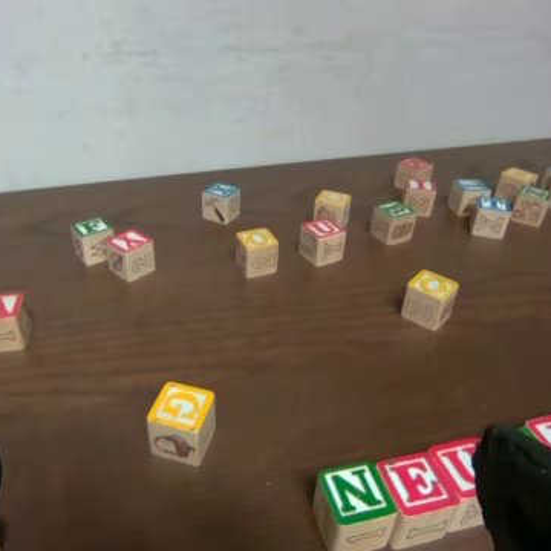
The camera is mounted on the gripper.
**Which direction, right or left from the camera's perspective, does the pale block at (0, 319) travel if someone pushes it directly toward the green-faced cube at (92, 231)?**
right

**For an observer opposite the camera and looking at it, does the pale block at (0, 319) appear to the right of the green-faced cube at (92, 231)?**
yes

